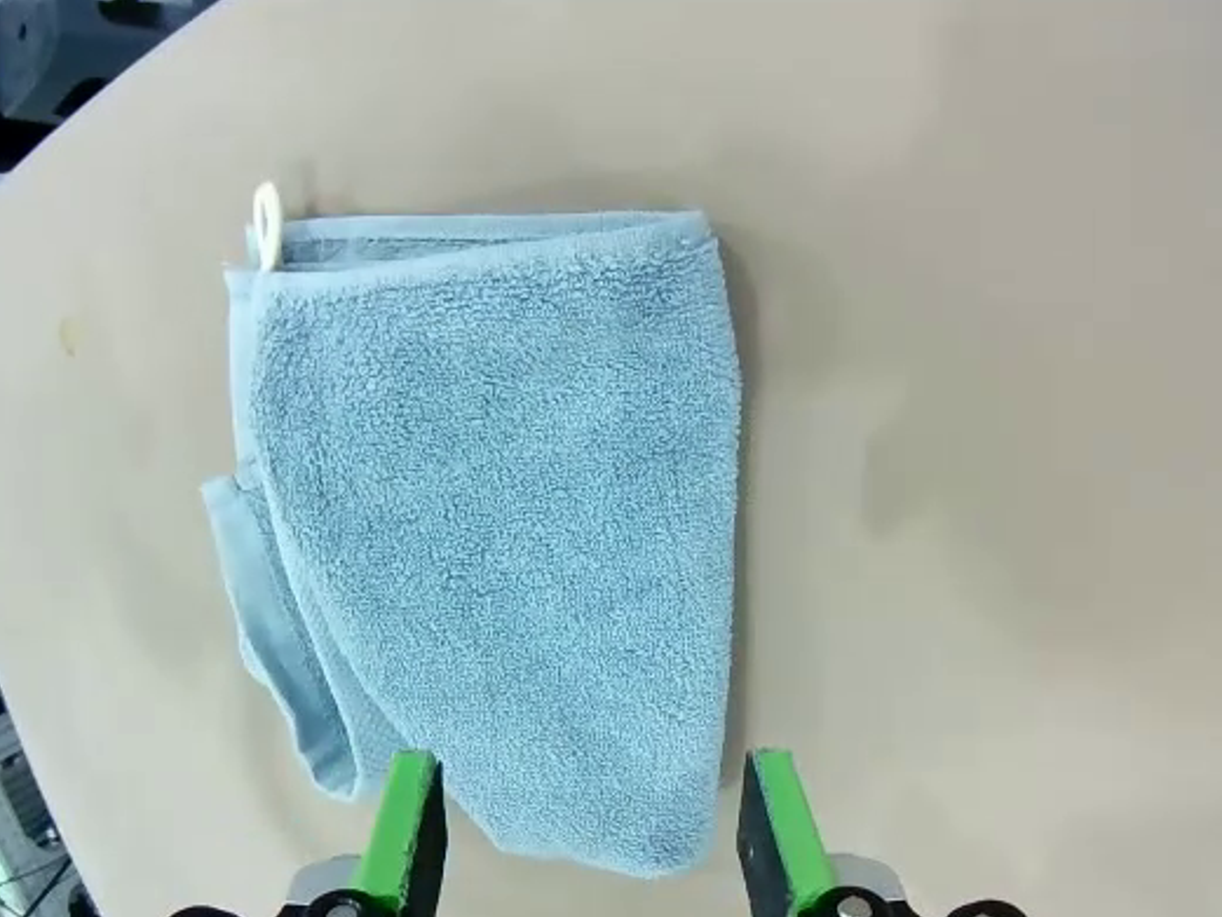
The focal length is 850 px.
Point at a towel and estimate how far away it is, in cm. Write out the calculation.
Position in the image: (470, 517)
Edge pixels: (459, 806), (479, 215)
Size in the image = √((479 − 459)² + (806 − 215)²) = 591 px
Real size ≈ 17.2 cm
Distance = focal length × real size / size in the image = 850 × 17.2 / 591 = 24.7 cm
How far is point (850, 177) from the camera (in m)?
0.177
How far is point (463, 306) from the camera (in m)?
0.203
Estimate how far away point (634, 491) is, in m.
0.214
